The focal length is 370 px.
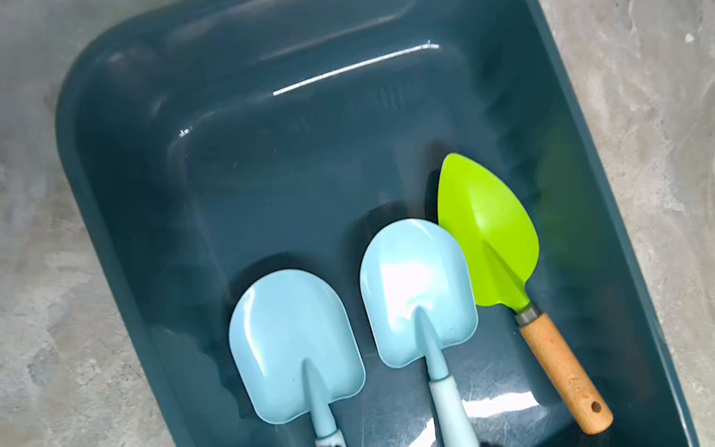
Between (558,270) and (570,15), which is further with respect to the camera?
(570,15)

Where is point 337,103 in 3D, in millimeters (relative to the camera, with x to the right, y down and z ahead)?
(-11, -74, 257)

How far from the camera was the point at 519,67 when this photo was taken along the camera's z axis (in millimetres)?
223

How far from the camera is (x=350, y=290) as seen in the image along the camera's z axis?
248mm

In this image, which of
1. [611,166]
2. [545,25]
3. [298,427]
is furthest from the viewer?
[611,166]

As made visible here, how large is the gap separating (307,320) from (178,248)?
0.088 m

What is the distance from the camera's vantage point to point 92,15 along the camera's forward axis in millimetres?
258

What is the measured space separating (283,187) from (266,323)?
0.081m

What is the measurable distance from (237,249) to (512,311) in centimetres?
19.1

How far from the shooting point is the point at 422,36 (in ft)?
0.843

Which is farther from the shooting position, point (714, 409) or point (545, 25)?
point (714, 409)

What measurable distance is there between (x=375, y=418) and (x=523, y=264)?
0.143 metres

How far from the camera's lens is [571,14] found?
0.278 m

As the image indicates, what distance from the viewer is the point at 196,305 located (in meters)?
0.237

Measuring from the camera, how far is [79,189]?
18.2 centimetres

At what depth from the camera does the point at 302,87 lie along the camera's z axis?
0.257m

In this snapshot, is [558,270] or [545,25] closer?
[545,25]

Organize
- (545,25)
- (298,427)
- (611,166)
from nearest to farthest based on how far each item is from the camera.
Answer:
(545,25) < (298,427) < (611,166)

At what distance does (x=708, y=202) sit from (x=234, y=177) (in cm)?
36.7

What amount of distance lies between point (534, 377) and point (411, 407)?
0.093 m

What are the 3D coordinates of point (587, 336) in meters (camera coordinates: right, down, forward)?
(0.165, 0.076, 0.241)

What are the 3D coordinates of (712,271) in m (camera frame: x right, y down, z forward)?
(0.291, 0.036, 0.265)

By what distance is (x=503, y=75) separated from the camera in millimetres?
238
